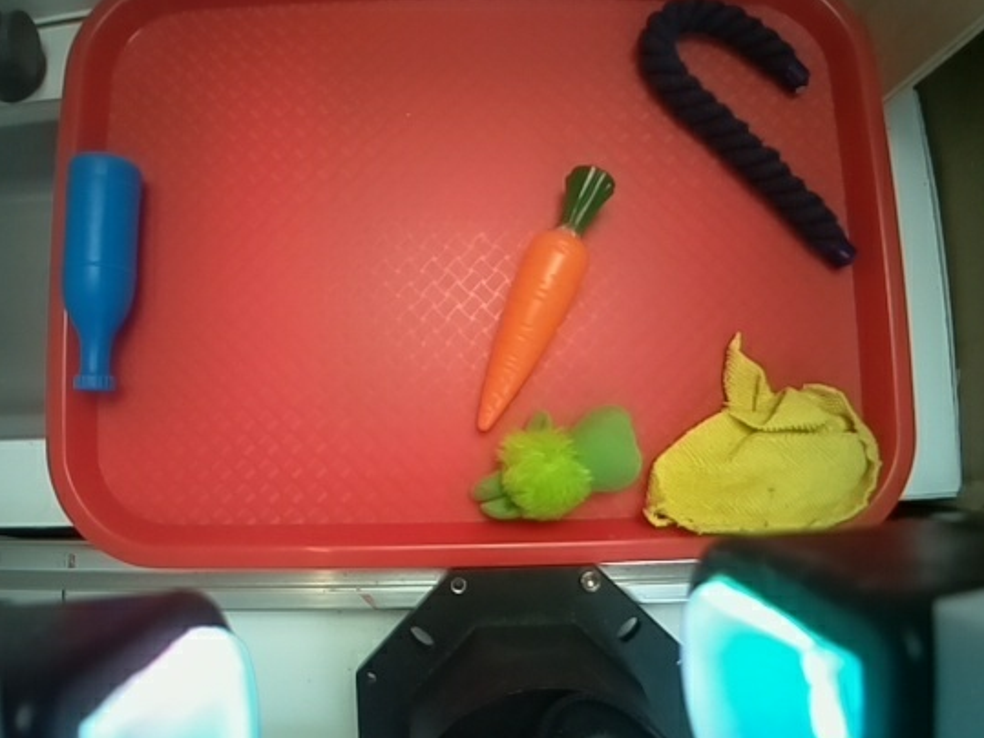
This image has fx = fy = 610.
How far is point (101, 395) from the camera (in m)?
0.286
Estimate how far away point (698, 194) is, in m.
0.296
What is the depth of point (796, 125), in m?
0.300
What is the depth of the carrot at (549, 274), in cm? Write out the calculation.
Physical size ≈ 13.1 cm
Edge pixels: (482, 431), (597, 167)
Size in pixels = sqrt((597 - 482)^2 + (431 - 167)^2) = 288 px
Depth = focal length * physical size / size in pixels = 610 * 13.1 / 288 = 27.7 cm
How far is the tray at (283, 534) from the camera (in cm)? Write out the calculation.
Physical size ≈ 40.6 cm
Edge pixels: (52, 267), (899, 267)
Size in pixels = 899 - 52 = 847 px
Depth = focal length * physical size / size in pixels = 610 * 40.6 / 847 = 29.2 cm
